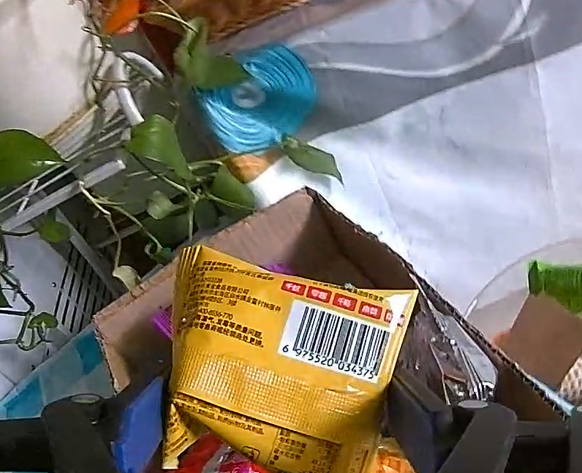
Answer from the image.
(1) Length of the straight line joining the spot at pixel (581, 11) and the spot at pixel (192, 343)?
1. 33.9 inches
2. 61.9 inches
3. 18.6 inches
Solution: 3
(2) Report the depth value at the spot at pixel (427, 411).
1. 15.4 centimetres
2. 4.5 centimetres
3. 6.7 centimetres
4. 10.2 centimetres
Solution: 4
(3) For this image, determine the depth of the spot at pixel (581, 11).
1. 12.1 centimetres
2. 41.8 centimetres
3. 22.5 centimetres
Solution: 2
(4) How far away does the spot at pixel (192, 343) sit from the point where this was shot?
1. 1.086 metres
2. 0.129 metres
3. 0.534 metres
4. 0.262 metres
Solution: 2
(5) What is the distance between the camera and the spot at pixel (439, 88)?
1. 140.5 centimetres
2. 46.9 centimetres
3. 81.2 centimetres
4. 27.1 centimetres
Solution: 2
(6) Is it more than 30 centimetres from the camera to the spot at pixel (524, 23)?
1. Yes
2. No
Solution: 1
